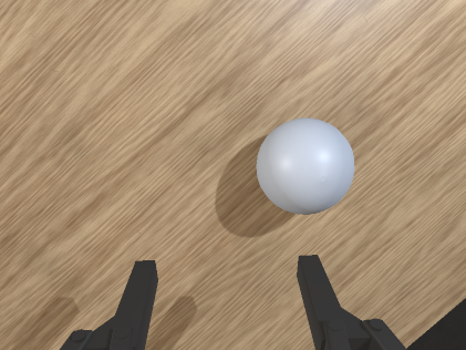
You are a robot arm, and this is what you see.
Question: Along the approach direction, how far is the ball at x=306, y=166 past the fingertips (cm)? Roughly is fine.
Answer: 4

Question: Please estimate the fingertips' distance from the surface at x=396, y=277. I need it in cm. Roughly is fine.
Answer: 18

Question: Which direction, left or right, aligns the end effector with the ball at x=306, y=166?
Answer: right

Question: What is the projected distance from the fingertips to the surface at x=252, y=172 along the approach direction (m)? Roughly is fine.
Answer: 0.09

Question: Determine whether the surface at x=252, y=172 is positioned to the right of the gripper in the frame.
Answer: yes

